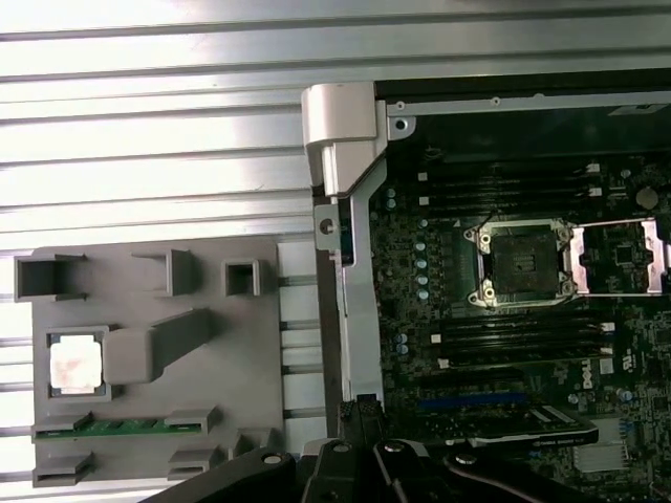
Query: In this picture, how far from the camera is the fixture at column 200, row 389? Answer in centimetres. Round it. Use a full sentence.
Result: The camera is separated from the fixture at column 200, row 389 by 37cm.
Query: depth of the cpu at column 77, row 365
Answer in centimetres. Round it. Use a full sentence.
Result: The cpu at column 77, row 365 appears at a camera distance of 35cm.
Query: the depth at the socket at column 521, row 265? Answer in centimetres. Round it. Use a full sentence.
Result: The z-distance from the camera to the socket at column 521, row 265 is 36cm.
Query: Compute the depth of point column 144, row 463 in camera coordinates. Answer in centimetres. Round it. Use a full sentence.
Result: The camera sees point column 144, row 463 at a depth of 36cm.
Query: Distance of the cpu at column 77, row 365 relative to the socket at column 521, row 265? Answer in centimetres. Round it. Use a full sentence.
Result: The vector from the socket at column 521, row 265 to the cpu at column 77, row 365 has a length of 39cm.
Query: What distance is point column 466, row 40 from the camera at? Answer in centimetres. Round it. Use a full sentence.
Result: The camera sees point column 466, row 40 at a depth of 39cm.
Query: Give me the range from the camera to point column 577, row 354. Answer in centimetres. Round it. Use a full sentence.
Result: In camera coordinates, point column 577, row 354 has a depth of 35cm.
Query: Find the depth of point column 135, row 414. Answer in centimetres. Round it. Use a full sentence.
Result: The camera is separated from point column 135, row 414 by 36cm.
